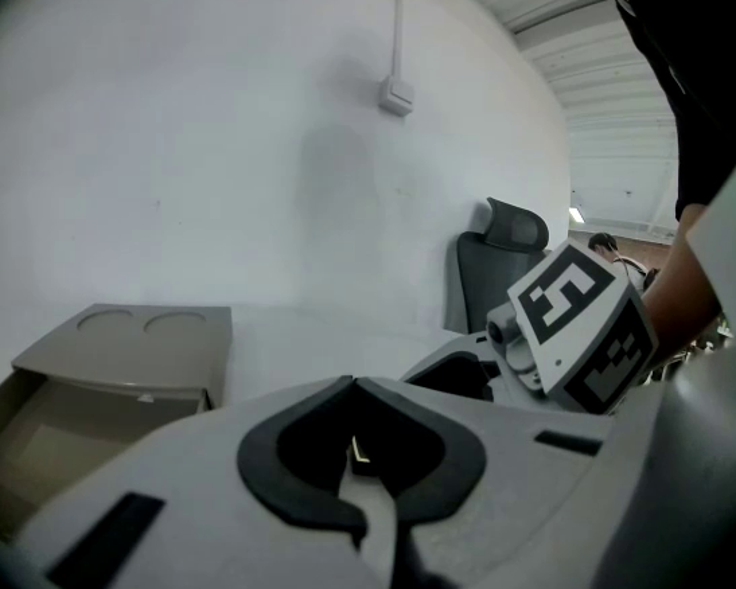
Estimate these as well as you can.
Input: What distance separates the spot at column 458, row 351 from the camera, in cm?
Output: Its depth is about 17.4 centimetres.
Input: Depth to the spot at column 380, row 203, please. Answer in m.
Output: The depth is 0.497 metres.
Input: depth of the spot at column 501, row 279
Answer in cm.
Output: The depth is 68.1 centimetres.
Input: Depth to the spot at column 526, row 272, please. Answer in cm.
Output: 71.9 centimetres.
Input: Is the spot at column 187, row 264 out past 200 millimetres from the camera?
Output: yep
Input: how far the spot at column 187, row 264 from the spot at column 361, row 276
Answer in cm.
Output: It comes to 40.9 centimetres.
